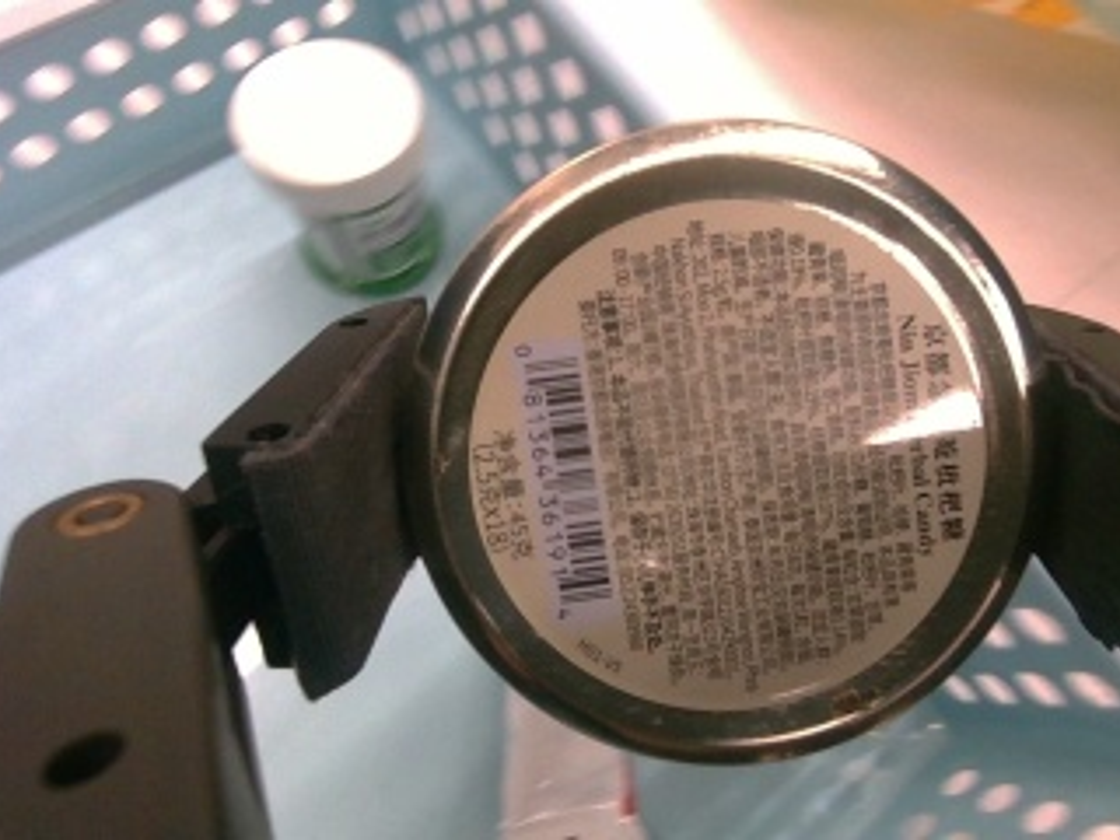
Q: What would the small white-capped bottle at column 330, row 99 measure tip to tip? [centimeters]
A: approx. 6.3 centimetres
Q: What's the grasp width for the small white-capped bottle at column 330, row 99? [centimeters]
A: approx. 3.4 centimetres
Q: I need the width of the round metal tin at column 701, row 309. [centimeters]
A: approx. 7.0 centimetres
